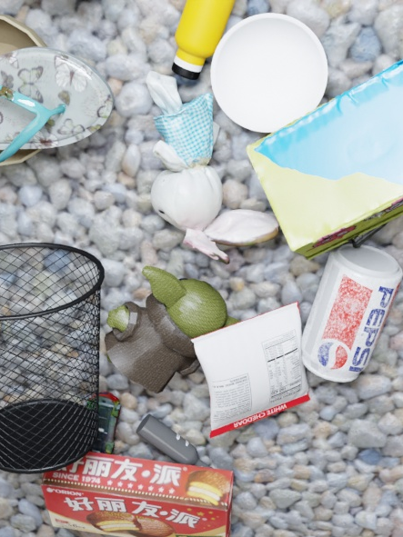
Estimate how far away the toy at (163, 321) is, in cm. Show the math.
Endpoints: (204, 281), (121, 374)
Physical size ≈ 14.1 cm
Size in pixels = √((204 − 121)² + (374 − 281)²) = 125 px
Focal length ≈ 830 px
Depth = focal length × physical size / size in pixels = 830 × 14.1 / 125 = 93.6 cm
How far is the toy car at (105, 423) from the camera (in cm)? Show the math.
Endpoints: (110, 392), (104, 453)
Physical size ≈ 7.7 cm
Size in pixels = √((110 − 104)² + (453 − 392)²) = 61 px
Depth = focal length × physical size / size in pixels = 830 × 7.7 / 61 = 104.8 cm
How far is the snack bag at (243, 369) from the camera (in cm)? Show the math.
Endpoints: (196, 357), (301, 320)
Physical size ≈ 12.6 cm
Size in pixels = √((301 − 196)² + (357 − 320)²) = 111 px
Depth = focal length × physical size / size in pixels = 830 × 12.6 / 111 = 94.2 cm
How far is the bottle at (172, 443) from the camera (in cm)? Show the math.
Endpoints: (140, 421), (208, 466)
Physical size ≈ 10.3 cm
Size in pixels = √((208 − 140)² + (466 − 421)²) = 82 px
Depth = focal length × physical size / size in pixels = 830 × 10.3 / 82 = 104.3 cm
